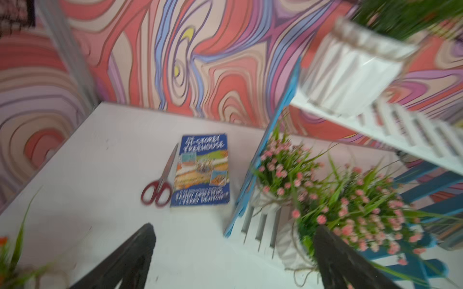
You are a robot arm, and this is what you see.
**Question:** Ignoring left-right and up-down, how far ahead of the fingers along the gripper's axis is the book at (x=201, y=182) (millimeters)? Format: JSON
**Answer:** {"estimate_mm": 242}

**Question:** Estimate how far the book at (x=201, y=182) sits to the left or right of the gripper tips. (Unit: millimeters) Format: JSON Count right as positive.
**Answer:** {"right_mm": -72}

